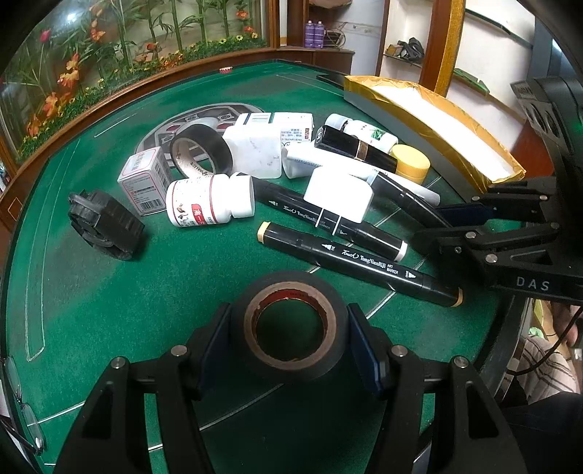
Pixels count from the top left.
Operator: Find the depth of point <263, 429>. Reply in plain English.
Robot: The camera sees point <263, 429> at a depth of 8.7 centimeters.
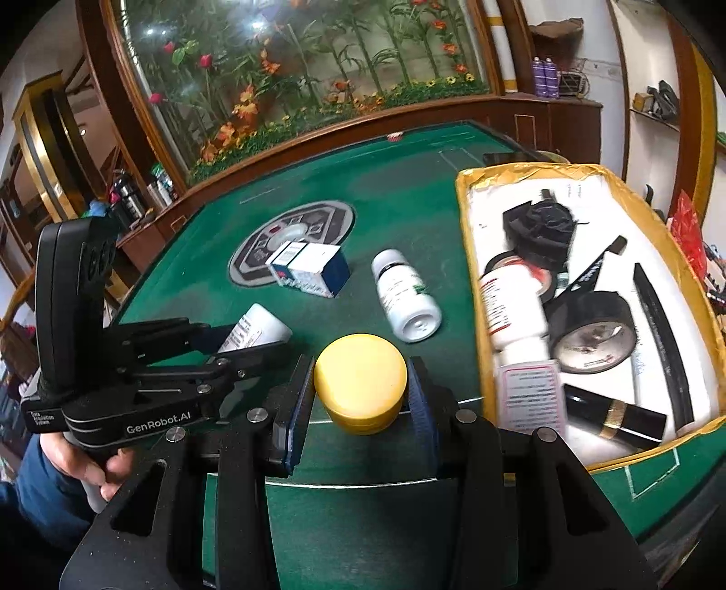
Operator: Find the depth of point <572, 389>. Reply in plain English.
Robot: The camera sees point <572, 389> at a depth of 10.7 centimeters.
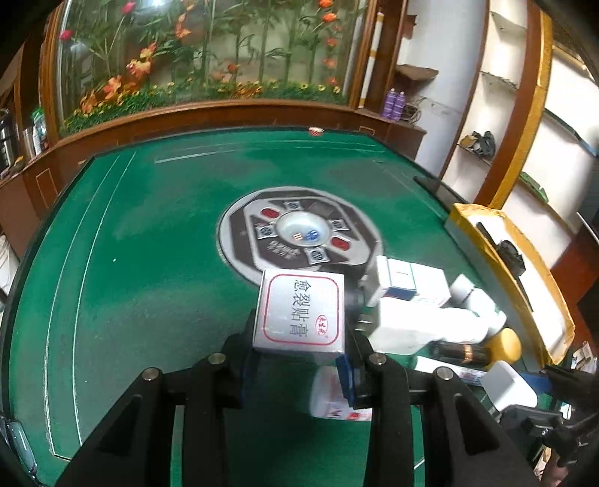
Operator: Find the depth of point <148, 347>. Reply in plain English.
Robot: The camera sees point <148, 347> at a depth of 14.0 centimeters.
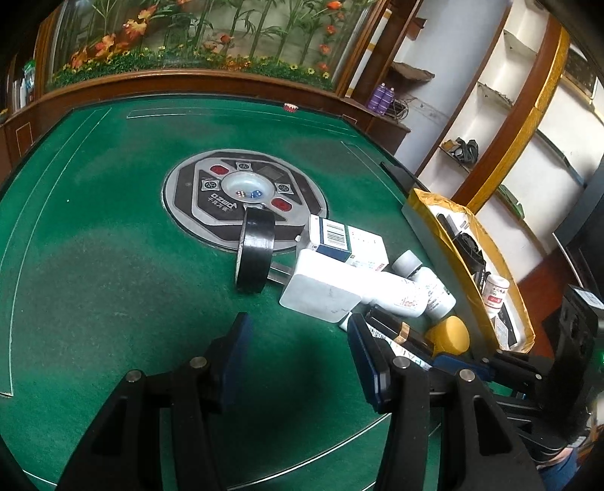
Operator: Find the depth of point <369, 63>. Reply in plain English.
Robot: The camera sees point <369, 63> at a depth of 115.4 centimeters.
